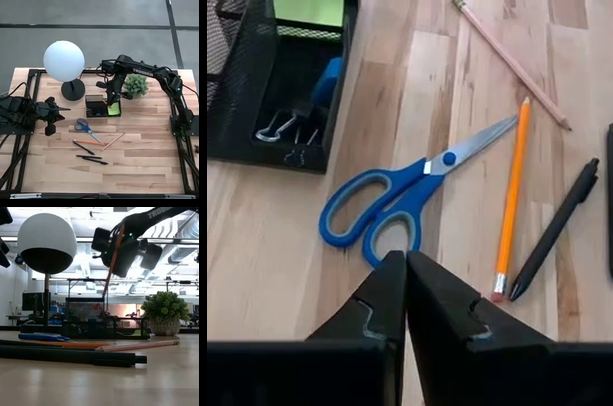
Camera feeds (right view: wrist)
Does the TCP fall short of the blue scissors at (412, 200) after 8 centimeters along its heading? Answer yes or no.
Yes.
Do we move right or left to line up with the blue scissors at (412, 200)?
Right.
